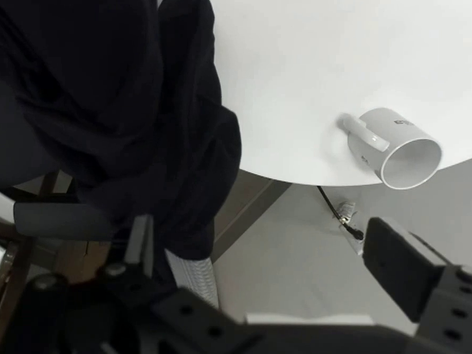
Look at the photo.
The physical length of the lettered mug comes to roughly 5in.
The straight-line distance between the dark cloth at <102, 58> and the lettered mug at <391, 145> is 17in.
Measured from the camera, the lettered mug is 19in away.
